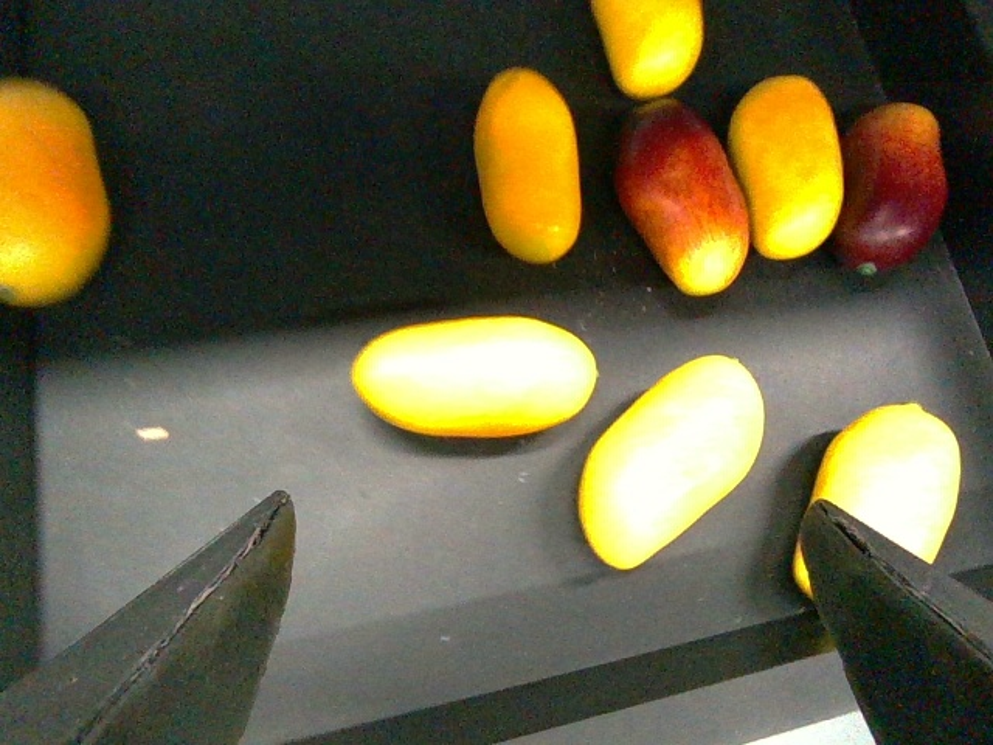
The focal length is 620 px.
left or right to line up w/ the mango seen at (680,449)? right
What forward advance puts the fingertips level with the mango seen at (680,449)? 15.8 centimetres
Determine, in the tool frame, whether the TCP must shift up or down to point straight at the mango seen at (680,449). down
